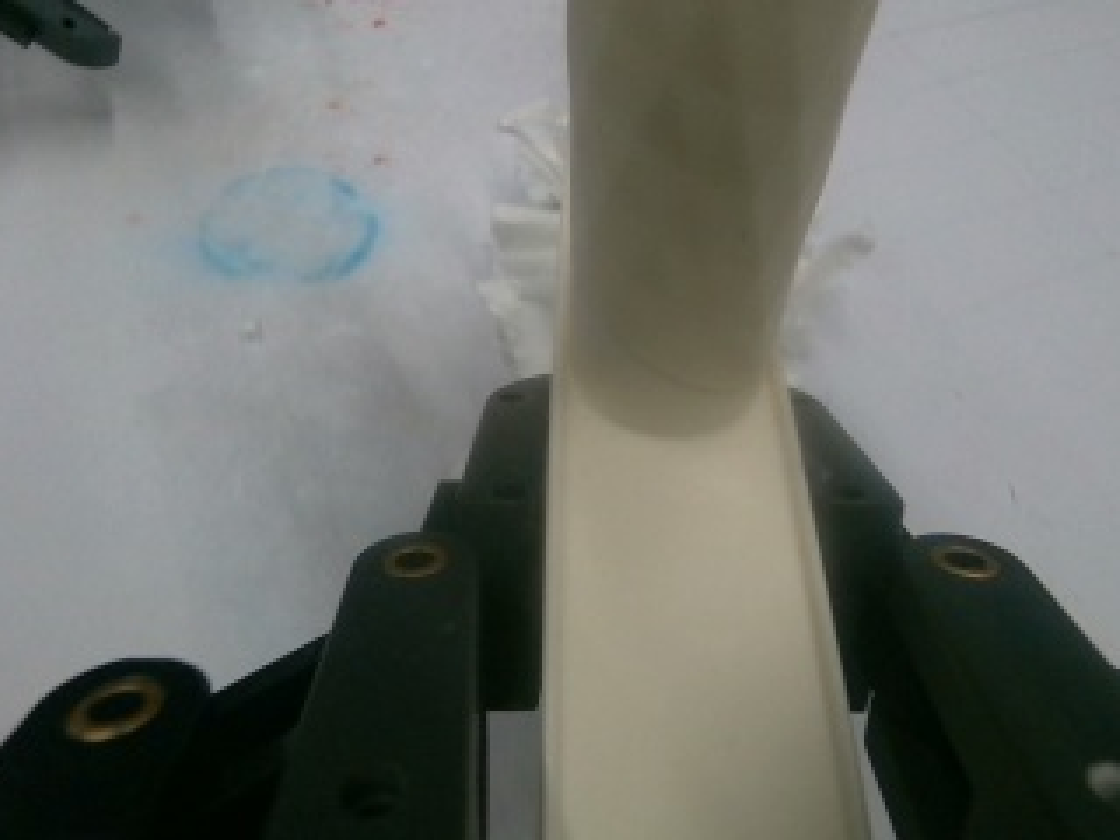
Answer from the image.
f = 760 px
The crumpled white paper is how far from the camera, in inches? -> approximately 8.2 inches
